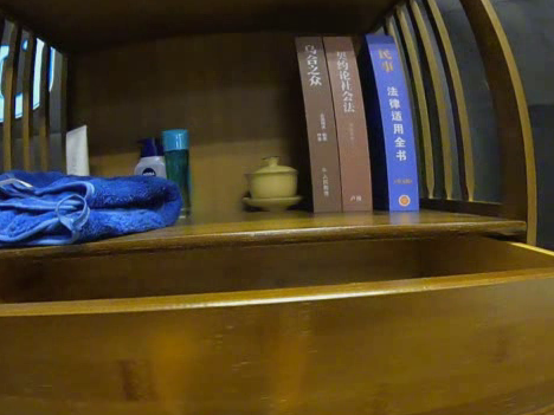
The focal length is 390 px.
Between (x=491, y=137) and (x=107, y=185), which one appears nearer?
(x=107, y=185)

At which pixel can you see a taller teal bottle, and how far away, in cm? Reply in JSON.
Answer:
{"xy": [176, 169], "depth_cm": 51.4}

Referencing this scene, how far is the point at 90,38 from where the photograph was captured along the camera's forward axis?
530mm

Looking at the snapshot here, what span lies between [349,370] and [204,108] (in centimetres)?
54.9

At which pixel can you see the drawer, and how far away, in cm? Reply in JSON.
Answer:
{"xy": [233, 365], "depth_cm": 12.2}

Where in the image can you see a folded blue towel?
(62, 208)

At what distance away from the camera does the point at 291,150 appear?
1.993 feet

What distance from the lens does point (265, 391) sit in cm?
12.3

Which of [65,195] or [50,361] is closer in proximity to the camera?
[50,361]

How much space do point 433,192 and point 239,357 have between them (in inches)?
16.70

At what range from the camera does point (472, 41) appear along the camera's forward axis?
0.847 meters

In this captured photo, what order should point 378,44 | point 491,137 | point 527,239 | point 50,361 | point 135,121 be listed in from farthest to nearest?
1. point 491,137
2. point 135,121
3. point 378,44
4. point 527,239
5. point 50,361

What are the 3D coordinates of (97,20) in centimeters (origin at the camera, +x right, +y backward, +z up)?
(-24.6, -47.4, 34.0)

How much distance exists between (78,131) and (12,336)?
1.526 ft

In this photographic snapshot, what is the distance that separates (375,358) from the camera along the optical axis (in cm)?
12.7

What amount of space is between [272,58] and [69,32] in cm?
32.8

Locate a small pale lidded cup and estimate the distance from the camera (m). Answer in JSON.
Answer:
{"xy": [274, 181], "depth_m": 0.514}

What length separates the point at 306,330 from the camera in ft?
0.409

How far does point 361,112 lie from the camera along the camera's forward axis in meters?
0.456

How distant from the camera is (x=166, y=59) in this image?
59.0cm

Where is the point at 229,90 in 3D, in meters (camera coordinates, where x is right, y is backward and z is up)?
(-0.070, -0.599, 0.220)
